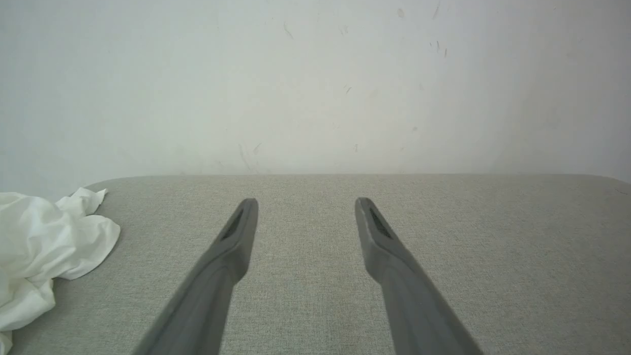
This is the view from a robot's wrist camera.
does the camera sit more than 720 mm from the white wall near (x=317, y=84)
Nope.
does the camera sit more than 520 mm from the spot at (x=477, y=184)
Nope.
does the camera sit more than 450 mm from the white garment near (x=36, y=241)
Nope.
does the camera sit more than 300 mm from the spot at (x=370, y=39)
Yep.
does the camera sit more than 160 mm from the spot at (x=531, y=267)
Yep.
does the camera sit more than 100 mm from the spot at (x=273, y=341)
Yep.
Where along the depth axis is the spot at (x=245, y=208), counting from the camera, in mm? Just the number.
95
